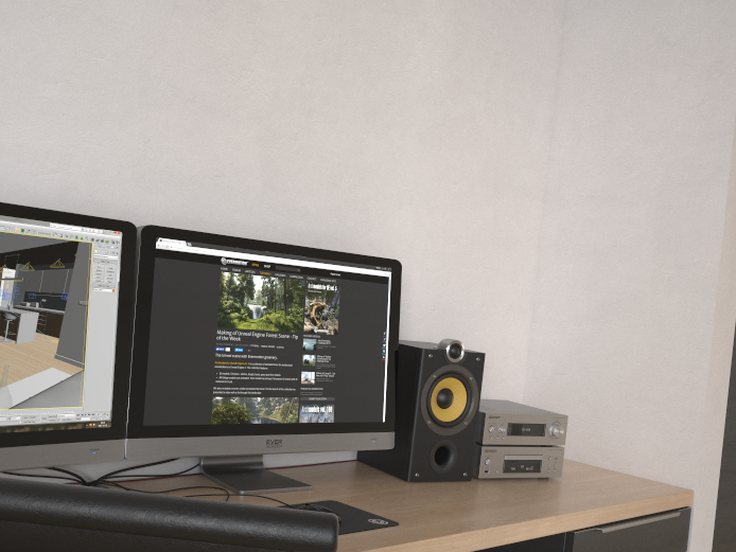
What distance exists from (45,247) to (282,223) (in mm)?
678

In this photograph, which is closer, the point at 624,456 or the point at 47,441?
the point at 47,441

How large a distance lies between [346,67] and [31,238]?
992mm

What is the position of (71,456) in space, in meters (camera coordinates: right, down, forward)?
(-0.54, 0.33, 1.73)

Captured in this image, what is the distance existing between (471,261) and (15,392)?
1.49 m

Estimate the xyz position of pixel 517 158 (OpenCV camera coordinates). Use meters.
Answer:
(0.46, -0.37, 2.92)

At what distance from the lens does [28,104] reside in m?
1.77

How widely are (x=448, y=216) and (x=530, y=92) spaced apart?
0.55 meters

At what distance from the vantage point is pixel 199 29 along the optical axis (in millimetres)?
2034

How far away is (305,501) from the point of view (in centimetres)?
198

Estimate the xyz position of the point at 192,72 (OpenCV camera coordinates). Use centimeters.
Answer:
(-38, -44, 203)

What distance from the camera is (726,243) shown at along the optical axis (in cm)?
265

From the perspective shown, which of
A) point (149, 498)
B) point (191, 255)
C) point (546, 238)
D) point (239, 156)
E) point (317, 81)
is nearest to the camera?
point (149, 498)

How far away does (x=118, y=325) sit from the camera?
5.94 feet

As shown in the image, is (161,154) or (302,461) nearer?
(161,154)

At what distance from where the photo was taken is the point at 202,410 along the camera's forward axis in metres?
1.94

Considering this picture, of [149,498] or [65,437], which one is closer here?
[149,498]

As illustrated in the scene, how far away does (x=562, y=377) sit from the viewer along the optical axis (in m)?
2.94

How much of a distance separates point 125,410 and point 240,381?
0.27 metres

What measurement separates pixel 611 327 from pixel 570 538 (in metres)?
0.84

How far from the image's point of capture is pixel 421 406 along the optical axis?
7.52ft

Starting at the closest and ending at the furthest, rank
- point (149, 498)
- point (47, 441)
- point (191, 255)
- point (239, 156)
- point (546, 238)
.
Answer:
1. point (149, 498)
2. point (47, 441)
3. point (191, 255)
4. point (239, 156)
5. point (546, 238)

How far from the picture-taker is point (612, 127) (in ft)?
9.50
